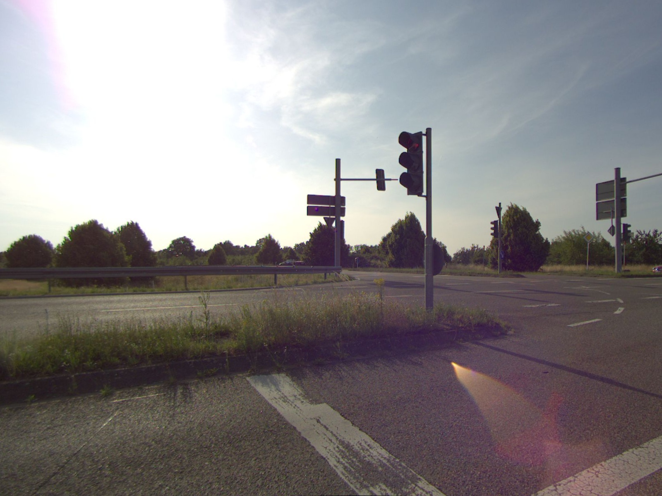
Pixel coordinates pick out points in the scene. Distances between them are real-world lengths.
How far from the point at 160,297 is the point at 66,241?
3213cm

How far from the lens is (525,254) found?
44446 mm

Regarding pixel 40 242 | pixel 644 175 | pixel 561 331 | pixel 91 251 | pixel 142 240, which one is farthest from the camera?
pixel 40 242

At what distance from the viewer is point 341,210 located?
86.6 ft

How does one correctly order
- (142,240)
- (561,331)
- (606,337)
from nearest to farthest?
(606,337) → (561,331) → (142,240)

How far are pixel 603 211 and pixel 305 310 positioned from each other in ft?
99.4

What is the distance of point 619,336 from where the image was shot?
674 centimetres

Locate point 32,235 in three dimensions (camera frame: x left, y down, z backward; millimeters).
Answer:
(51578, -2092, -74405)

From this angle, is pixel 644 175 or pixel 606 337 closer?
pixel 606 337

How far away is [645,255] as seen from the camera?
6278 cm

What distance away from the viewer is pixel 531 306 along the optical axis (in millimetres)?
10567

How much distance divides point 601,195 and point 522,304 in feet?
78.0

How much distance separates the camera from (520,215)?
148 feet

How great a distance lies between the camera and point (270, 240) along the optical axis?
254ft

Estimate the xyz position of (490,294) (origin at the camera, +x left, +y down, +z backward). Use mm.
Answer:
(-5204, 1472, -12922)

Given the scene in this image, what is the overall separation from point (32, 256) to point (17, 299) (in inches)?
2965

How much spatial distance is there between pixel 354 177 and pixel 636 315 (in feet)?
62.9

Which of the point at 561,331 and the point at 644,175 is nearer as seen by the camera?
the point at 561,331

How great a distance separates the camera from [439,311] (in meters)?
7.93

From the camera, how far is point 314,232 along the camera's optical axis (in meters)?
66.1

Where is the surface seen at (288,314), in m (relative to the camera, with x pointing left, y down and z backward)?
(0.65, 0.98, -6.30)

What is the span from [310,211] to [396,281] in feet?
31.6

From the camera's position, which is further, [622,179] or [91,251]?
[91,251]
